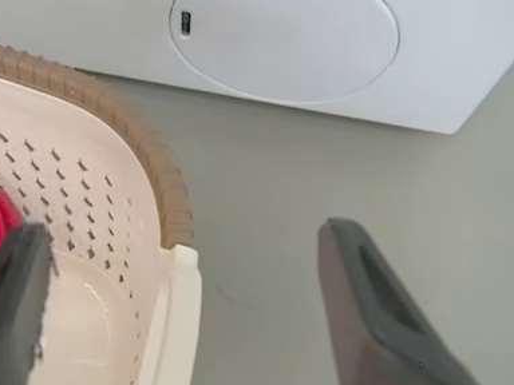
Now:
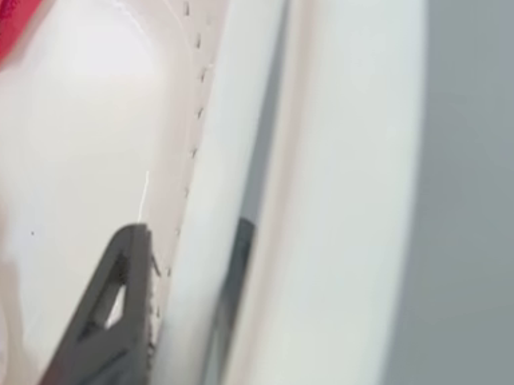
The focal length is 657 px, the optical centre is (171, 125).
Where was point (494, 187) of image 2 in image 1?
[264, 382]
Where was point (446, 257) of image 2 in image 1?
out of view
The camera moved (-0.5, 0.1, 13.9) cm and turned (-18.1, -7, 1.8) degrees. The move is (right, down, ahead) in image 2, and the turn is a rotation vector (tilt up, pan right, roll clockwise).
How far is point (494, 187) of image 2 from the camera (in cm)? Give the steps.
Same point in image 1: (264, 382)
Lens distortion: small
Corrected for the turn = (264, 382) rotated by (18.1, 7, -1.8) degrees = (344, 162)
Parallax in x = 344 - 494 = -150 px
Pixels from centre = 344 - 171 = 173 px
Depth = (focal length · move right - pixels from centre · move ahead) / parallax = (657 · (-0.5) - 173 · 13.9) / (-150) = (-328.5 - 2404.7) / (-150) = -2733.2 / (-150) = 18.2 cm
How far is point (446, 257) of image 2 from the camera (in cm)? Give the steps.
Same point in image 1: out of view, so can't triangulate
Depth by eye ≈ 17.7 cm
